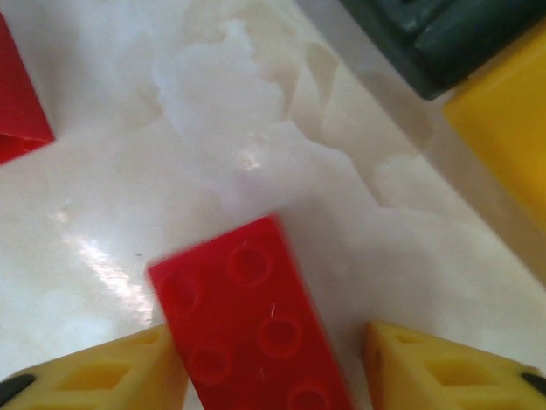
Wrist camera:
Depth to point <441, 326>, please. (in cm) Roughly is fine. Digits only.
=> 9
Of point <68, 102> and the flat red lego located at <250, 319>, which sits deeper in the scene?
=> point <68, 102>
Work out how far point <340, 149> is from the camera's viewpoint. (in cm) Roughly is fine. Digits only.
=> 9
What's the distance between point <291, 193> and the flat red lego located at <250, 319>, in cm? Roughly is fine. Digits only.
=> 4
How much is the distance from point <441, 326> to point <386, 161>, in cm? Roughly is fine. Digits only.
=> 5
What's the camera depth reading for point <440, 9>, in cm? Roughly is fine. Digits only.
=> 5
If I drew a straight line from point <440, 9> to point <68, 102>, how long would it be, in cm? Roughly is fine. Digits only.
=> 9
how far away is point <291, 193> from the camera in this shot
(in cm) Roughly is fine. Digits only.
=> 9
